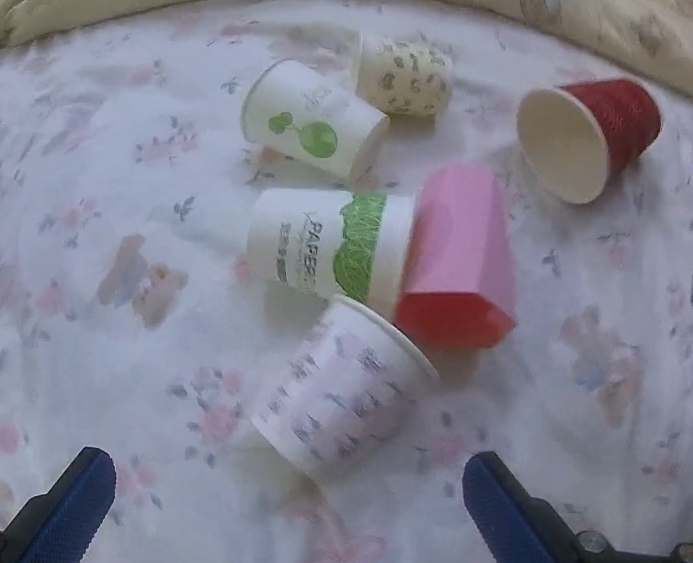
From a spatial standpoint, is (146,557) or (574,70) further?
(574,70)

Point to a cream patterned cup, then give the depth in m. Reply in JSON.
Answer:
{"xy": [409, 75], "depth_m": 0.265}

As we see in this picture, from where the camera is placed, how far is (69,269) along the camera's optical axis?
248 millimetres

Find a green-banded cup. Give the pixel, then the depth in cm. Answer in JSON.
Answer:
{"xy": [332, 248], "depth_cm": 20.0}

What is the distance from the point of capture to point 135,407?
0.704 ft

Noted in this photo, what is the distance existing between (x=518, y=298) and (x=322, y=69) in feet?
0.799

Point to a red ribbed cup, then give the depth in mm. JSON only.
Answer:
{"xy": [588, 132], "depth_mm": 226}

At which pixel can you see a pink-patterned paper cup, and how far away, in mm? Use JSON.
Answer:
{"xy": [339, 402], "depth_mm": 167}

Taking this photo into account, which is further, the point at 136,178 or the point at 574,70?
the point at 574,70

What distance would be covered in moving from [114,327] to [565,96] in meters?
0.332

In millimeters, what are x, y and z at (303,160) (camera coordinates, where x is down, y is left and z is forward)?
(-80, 26, 262)

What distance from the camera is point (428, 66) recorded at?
10.44 inches

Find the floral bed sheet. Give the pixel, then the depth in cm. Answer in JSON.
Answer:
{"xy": [72, 255], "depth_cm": 25.2}

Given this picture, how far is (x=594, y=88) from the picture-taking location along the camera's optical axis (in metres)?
0.236

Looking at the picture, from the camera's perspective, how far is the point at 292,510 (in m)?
0.198

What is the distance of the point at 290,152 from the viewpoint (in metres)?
0.262

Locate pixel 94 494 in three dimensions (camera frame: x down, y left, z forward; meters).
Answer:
(0.054, 0.065, 0.081)

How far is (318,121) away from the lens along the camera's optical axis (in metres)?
0.242

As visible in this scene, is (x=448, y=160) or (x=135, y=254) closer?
(x=135, y=254)

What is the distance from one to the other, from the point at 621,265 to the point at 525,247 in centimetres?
8.5

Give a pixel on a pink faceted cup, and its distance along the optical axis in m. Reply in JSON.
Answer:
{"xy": [459, 262], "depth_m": 0.195}

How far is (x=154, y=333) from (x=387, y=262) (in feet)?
0.493

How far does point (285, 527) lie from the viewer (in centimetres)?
19.4
